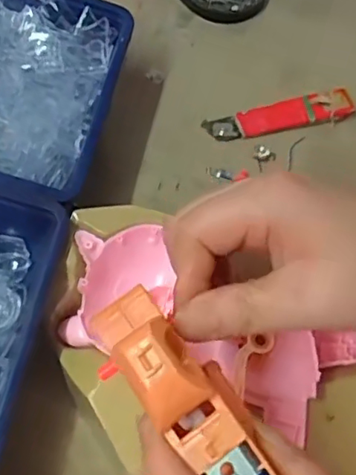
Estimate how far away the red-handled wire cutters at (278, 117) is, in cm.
38.8
